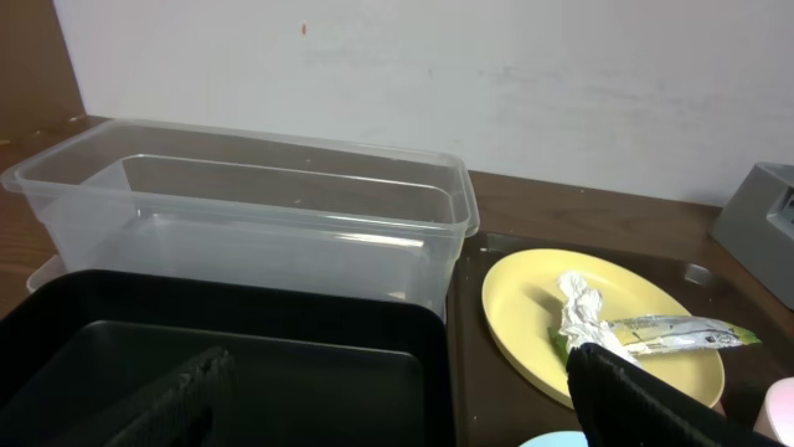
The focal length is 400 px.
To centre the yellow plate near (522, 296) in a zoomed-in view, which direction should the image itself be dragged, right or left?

left

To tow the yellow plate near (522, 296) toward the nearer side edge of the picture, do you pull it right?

yes

